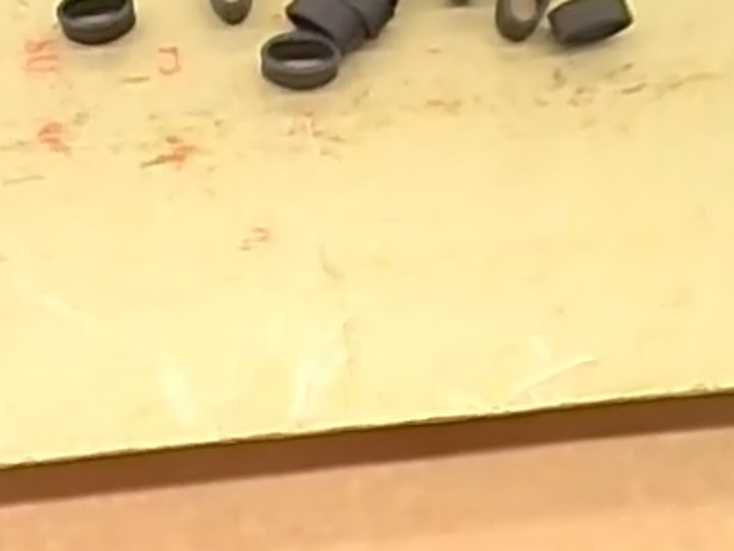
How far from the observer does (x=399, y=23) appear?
0.335m

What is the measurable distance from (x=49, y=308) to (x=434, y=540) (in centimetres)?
12.0

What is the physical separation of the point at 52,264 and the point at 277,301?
6.2 centimetres

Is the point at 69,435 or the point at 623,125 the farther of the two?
the point at 623,125

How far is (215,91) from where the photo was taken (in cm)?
32.3

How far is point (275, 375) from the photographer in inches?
11.55

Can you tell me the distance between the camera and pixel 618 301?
1.011 feet

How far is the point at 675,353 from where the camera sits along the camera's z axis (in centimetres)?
30.4

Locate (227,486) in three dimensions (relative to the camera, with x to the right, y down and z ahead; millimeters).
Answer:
(-38, 57, 306)

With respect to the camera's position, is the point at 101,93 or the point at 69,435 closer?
the point at 69,435

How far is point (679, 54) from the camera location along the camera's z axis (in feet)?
1.117

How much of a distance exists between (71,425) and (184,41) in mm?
116

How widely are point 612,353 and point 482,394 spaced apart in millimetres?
36

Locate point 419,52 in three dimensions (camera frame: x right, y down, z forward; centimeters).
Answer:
(1.5, -6.4, 33.3)

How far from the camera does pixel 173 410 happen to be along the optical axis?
0.287 m

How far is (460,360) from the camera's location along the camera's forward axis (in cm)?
29.8

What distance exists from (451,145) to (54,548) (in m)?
0.154

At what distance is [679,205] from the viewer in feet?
1.057

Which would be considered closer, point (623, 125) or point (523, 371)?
point (523, 371)

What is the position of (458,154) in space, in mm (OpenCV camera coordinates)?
(25, -33, 322)

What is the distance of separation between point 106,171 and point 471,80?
10.7 cm
